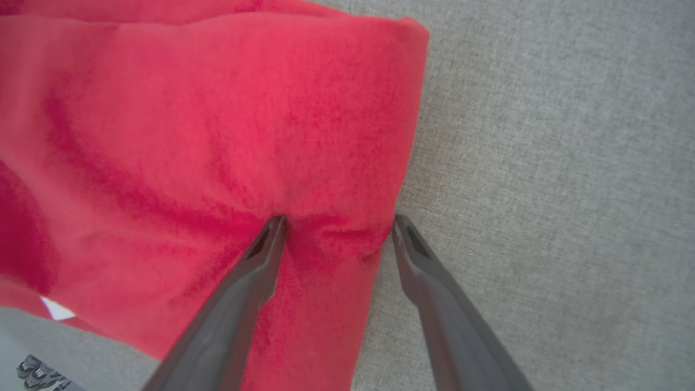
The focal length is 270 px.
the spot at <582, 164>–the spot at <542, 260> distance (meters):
0.038
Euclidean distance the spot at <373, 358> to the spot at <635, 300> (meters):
0.104
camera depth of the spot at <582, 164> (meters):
0.095
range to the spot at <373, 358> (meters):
0.114
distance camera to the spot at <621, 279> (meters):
0.095
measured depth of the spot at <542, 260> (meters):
0.098
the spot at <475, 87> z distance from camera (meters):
0.101
